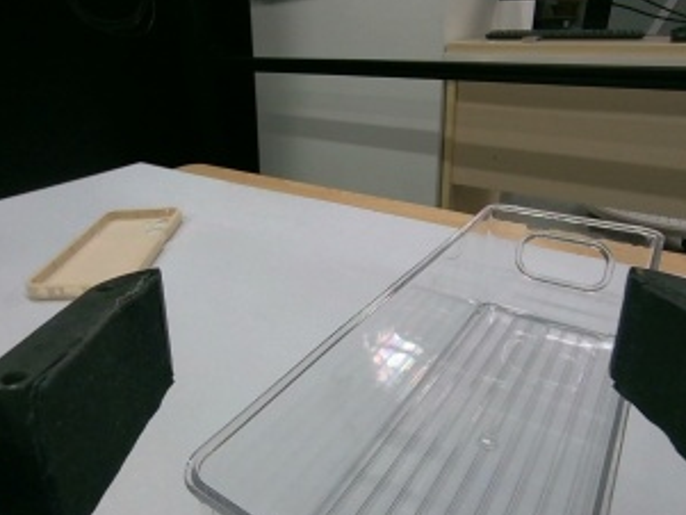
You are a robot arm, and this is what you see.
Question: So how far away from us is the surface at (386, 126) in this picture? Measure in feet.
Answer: 5 ft.

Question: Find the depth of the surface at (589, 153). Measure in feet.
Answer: 4 ft.

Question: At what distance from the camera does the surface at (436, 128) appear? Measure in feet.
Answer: 5 ft.

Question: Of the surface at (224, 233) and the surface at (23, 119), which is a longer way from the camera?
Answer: The surface at (23, 119).

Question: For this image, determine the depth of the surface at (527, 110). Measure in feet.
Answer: 5 ft.

